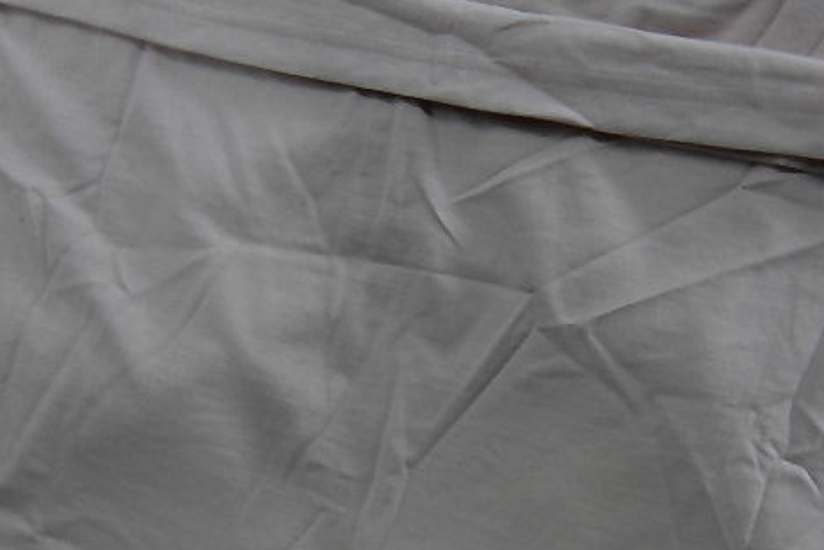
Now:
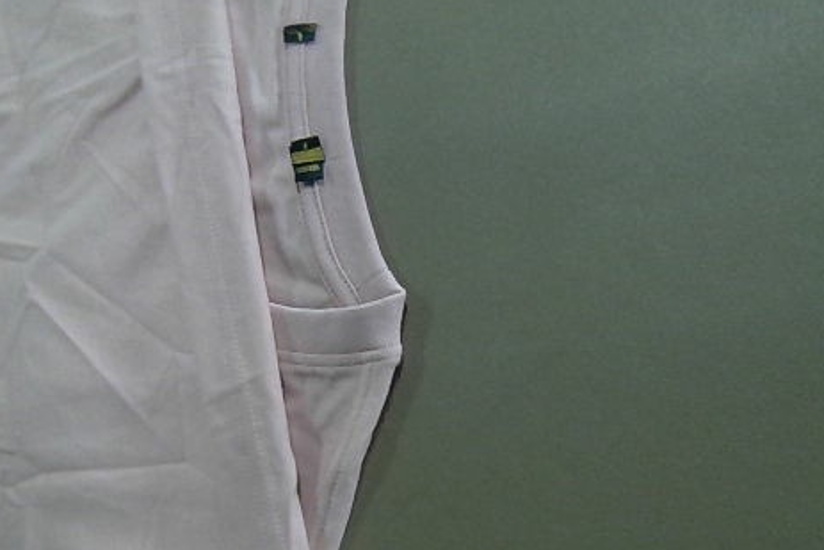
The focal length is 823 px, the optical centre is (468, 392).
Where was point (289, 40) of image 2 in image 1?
out of view
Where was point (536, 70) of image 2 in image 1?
out of view
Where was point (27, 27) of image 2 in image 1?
out of view
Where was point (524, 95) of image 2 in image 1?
out of view
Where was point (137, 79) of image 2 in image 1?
out of view
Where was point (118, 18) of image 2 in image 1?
out of view
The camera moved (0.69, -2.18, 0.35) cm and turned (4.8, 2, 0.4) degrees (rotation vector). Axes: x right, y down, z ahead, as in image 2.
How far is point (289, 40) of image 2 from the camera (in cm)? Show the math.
Match in image 1: out of view, so can't triangulate
Depth by eye ~ 31.3 cm
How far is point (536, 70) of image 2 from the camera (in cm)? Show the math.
Match in image 1: out of view, so can't triangulate
Depth by eye ~ 28.9 cm
